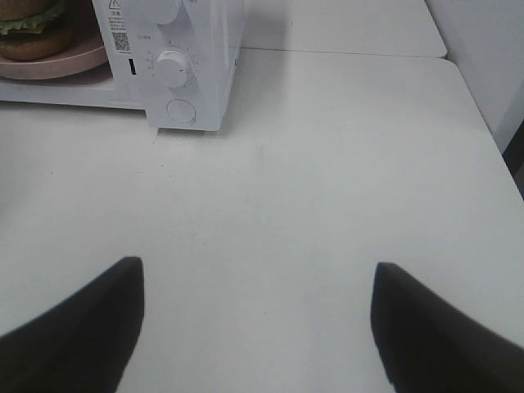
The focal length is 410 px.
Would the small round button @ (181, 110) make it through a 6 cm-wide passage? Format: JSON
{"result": true}
